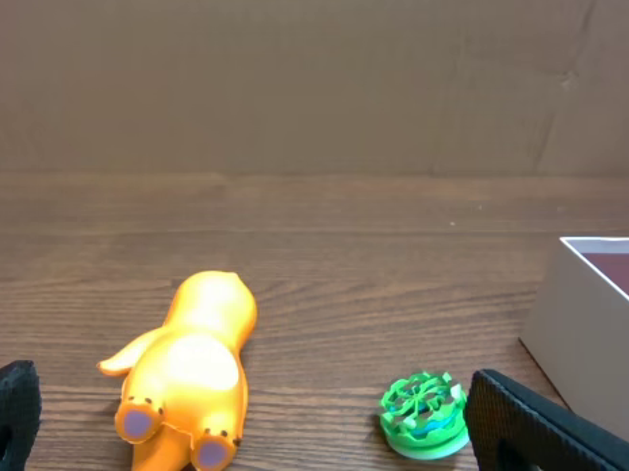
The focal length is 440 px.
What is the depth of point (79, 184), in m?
0.579
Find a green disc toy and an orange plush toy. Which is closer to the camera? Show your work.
Green disc toy: pixel (424, 401), depth ≈ 24.7 cm
Orange plush toy: pixel (180, 416), depth ≈ 20.9 cm
Depths: 20.9 < 24.7
Closer: orange plush toy
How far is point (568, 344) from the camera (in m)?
0.281
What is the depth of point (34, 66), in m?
0.540
